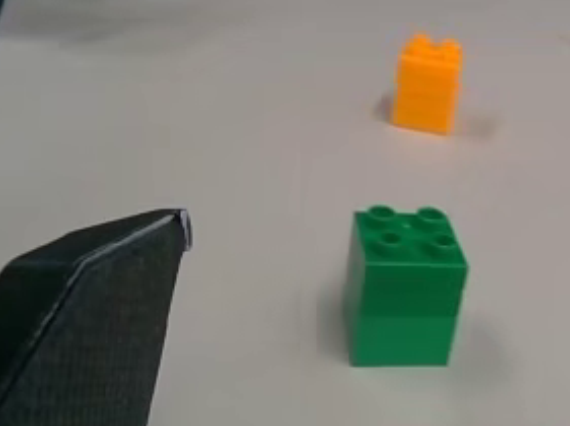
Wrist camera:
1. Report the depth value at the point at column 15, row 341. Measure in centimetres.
The point at column 15, row 341 appears at a camera distance of 6.8 centimeters.
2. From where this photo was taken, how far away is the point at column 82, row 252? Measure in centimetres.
Looking through the camera, the point at column 82, row 252 is about 8.1 centimeters away.
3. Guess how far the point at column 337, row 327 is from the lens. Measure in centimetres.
The estimated depth of the point at column 337, row 327 from the camera is 25.7 centimeters.
